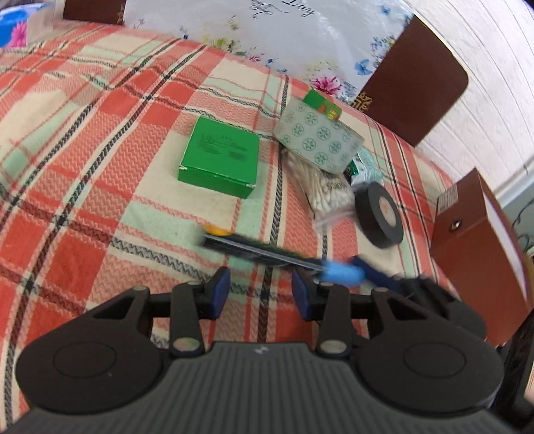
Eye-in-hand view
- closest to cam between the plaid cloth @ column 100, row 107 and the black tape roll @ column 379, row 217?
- the plaid cloth
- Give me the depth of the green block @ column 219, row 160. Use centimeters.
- ~18.0 cm
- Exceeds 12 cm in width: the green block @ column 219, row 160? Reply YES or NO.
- NO
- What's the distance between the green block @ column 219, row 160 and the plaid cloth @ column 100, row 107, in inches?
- ~5.1 in
